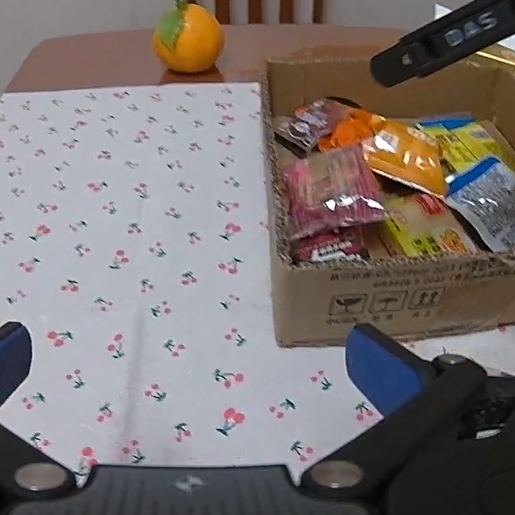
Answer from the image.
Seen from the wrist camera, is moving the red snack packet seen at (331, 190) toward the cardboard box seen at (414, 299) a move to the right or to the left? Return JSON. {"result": "right"}
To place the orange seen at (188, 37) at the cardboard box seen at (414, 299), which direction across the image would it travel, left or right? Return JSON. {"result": "right"}
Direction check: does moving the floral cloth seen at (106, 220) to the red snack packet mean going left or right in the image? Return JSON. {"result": "right"}
